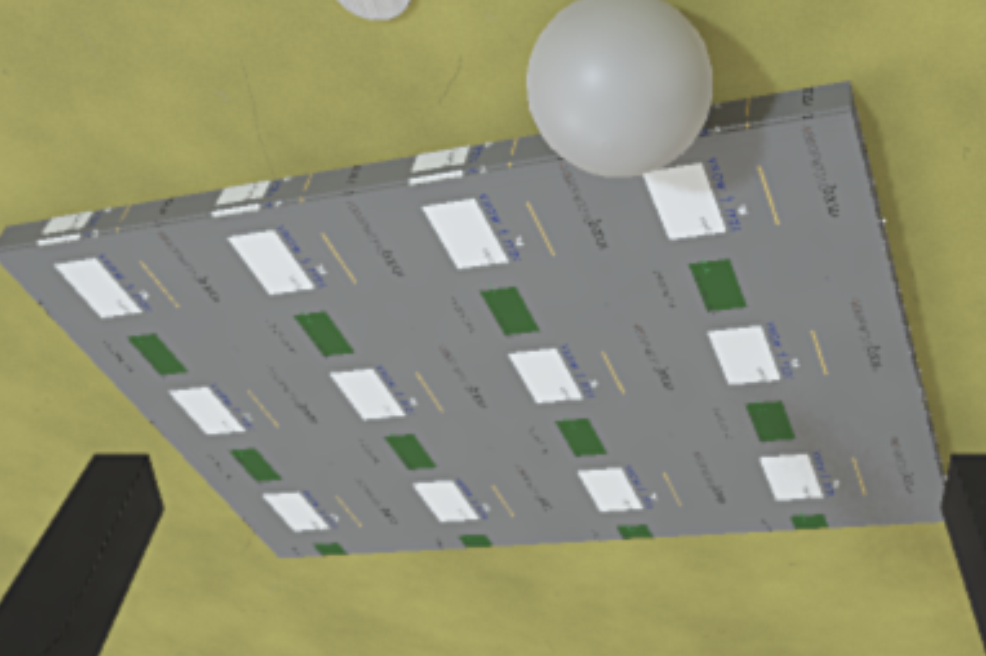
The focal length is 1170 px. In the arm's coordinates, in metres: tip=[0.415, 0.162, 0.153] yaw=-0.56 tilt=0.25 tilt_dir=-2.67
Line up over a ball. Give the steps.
Ball: at (620, 83)
Going straight down, the gripper lands at: (635, 60)
Error right in the picture ≈ -0.002 m
Error up in the picture ≈ -0.004 m
Picture right, in the arm's axes = (cos(yaw), sin(yaw)) = (cos(-0.56), sin(-0.56)) = (0.847, -0.531)
Picture up, in the arm's axes = (-sin(yaw), cos(yaw)) = (0.531, 0.847)
Move = error right × picture right + error up × picture up = -0.002 × (0.847, -0.531) + (-0.004) × (0.531, 0.847) = (-0.004, -0.002) m
New position = tip + move = (0.415, 0.162) + (-0.004, -0.002) = (0.411, 0.160) m
Length of the move = √((-0.004)² + (-0.002)²) = 0.004 m
Lined up to begin with (within 0.02 m)? 0.004 < 0.02, so yes
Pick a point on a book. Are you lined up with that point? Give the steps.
Book: at (520, 339)
Going straight down, the gripper lands at: (635, 60)
Error right in the picture ≈ -0.034 m
Error up in the picture ≈ -0.118 m
Picture right, in the arm's axes = (cos(yaw), sin(yaw)) = (cos(-0.56), sin(-0.56)) = (0.847, -0.531)
Picture up, in the arm's axes = (-sin(yaw), cos(yaw)) = (0.531, 0.847)
Move = error right × picture right + error up × picture up = -0.034 × (0.847, -0.531) + (-0.118) × (0.531, 0.847) = (-0.091, -0.082) m
New position = tip + move = (0.415, 0.162) + (-0.091, -0.082) = (0.324, 0.080) m
Length of the move = √((-0.091)² + (-0.082)²) = 0.122 m
Lined up (within 0.02 m)? 0.122 ≥ 0.02, so no
